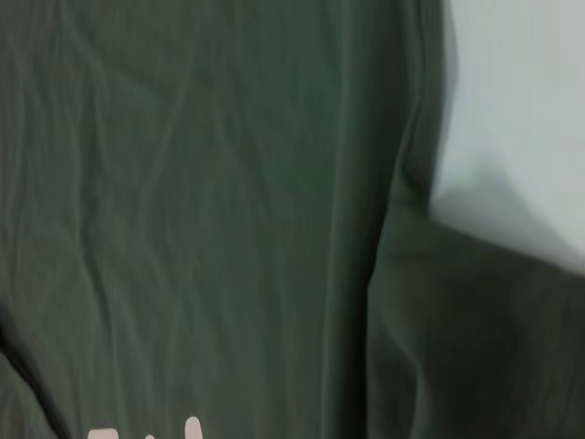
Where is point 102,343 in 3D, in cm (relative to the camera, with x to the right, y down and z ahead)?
(-10.6, 6.9, 40.3)

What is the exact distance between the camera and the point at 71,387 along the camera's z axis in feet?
1.398

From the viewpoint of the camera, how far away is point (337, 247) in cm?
25.8

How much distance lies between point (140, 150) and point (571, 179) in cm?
24.6

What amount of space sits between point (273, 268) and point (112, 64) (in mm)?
194

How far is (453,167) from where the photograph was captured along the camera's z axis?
0.246 metres

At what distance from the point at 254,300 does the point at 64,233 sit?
18.8cm

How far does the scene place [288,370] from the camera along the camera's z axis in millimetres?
294

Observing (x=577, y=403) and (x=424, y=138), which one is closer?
(x=577, y=403)

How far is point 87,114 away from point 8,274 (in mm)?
140

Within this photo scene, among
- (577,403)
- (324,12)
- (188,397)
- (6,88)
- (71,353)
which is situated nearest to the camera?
(577,403)

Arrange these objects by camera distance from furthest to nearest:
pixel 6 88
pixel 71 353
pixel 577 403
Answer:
pixel 6 88 → pixel 71 353 → pixel 577 403

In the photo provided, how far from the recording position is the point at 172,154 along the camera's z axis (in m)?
0.370

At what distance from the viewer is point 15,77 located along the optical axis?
52.9 centimetres

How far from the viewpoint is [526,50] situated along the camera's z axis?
23.0 cm

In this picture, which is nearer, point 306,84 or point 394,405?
point 394,405

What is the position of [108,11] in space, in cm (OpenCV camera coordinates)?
(-11.2, -12.8, 43.5)

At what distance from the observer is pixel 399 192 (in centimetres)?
25.0

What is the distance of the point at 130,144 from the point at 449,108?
212mm

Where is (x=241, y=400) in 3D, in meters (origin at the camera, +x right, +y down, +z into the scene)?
(-0.022, 0.079, 0.313)

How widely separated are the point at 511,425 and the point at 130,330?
0.228m

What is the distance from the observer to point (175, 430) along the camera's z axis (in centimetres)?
34.7

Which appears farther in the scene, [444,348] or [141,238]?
[141,238]
